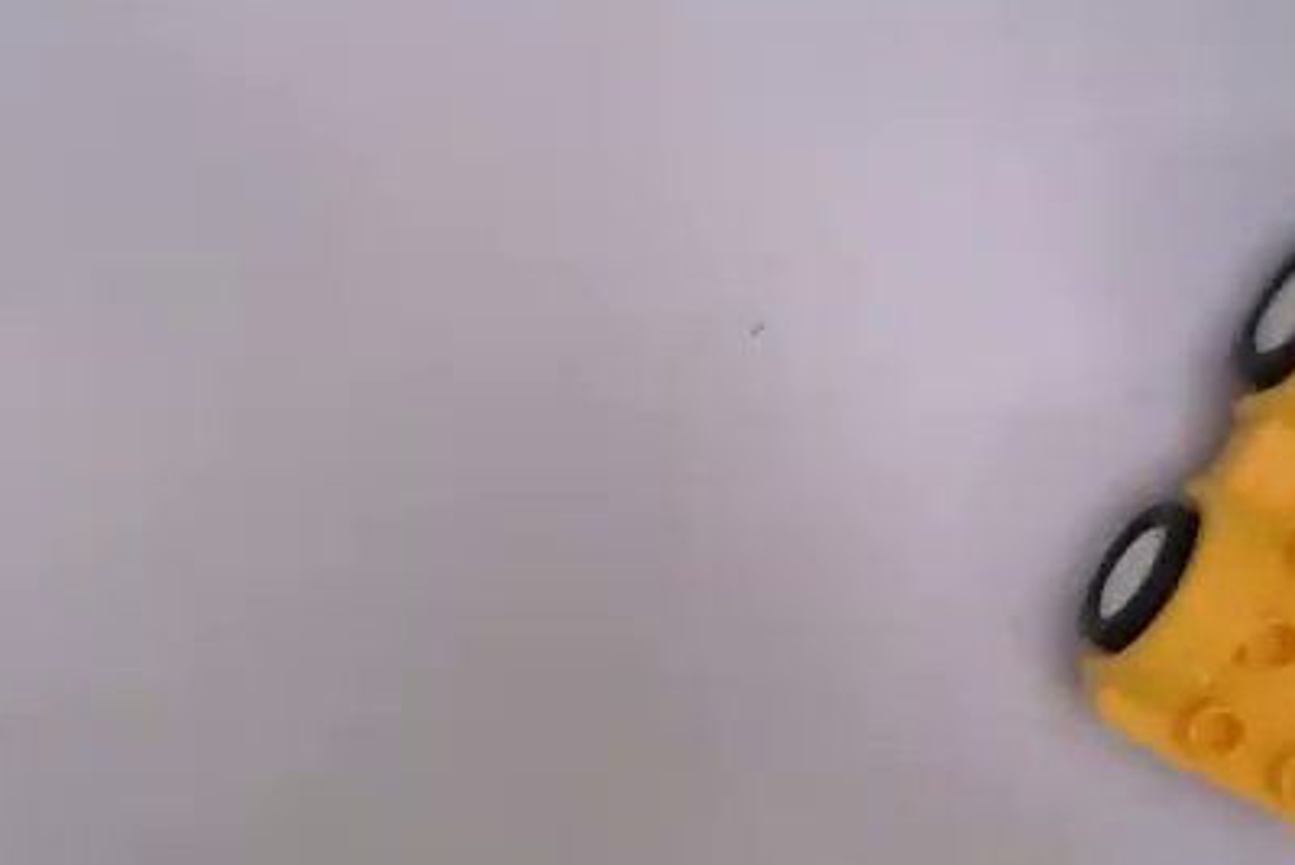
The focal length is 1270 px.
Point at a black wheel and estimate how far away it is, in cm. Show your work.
Location: (1141, 565)
Edge pixels: (1101, 650), (1176, 499)
Span in the image = sqrt((1176 - 1101)^2 + (650 - 499)^2) = 169 px
True span: about 2.8 cm
Depth = focal length * true span / span in the image = 1270 * 2.8 / 169 = 21.0 cm
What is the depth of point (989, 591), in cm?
22.1
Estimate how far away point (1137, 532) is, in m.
0.213
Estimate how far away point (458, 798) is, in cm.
24.1
